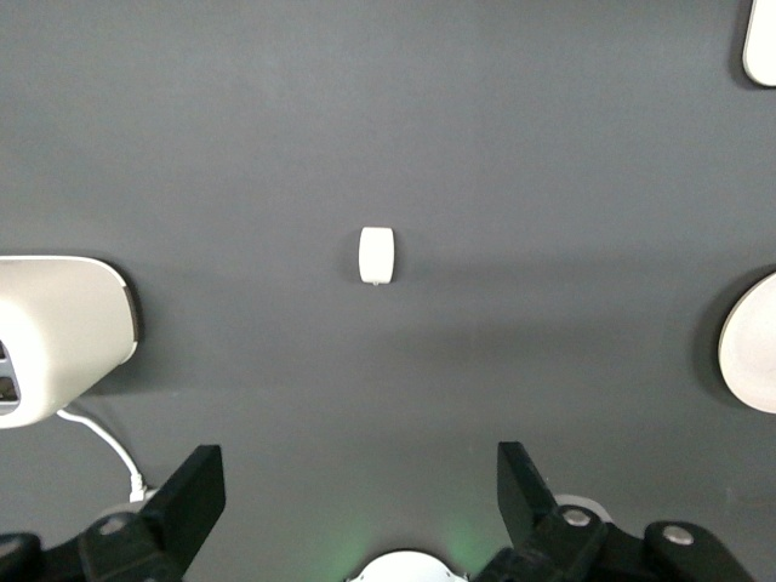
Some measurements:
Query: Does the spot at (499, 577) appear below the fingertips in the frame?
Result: Yep.
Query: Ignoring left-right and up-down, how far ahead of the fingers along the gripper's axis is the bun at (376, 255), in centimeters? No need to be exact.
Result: Around 36 cm forward.
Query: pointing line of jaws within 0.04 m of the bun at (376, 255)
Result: nope
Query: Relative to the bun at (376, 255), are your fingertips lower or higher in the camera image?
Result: The fingertips are lower in the camera image.
